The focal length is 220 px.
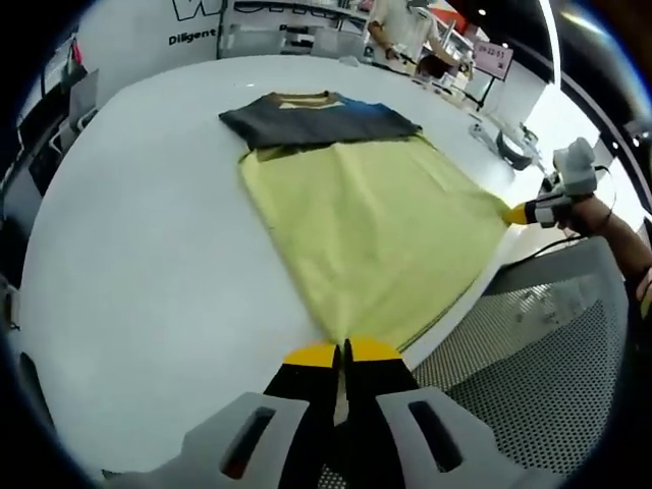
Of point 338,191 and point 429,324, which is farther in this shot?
point 338,191

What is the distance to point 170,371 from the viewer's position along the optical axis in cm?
9.6

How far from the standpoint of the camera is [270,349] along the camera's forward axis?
0.413 ft

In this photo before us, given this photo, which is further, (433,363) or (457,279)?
(457,279)

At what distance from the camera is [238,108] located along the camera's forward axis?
0.29 m

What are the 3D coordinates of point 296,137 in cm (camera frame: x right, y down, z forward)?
(-4.3, -13.3, 24.3)

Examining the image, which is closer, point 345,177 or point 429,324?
point 429,324

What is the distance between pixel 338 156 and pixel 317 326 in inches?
7.71

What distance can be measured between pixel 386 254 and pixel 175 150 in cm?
28.3

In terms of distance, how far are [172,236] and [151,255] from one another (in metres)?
0.03

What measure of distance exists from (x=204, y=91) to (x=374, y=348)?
0.56 m

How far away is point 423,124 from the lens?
43.5 cm

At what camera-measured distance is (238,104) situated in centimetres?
30.4

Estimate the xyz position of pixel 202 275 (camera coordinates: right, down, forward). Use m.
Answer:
(-0.097, 0.024, 0.140)

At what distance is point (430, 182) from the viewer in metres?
0.27

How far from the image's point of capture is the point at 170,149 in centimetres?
20.7

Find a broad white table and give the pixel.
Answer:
[143,255]

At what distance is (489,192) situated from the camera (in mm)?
331
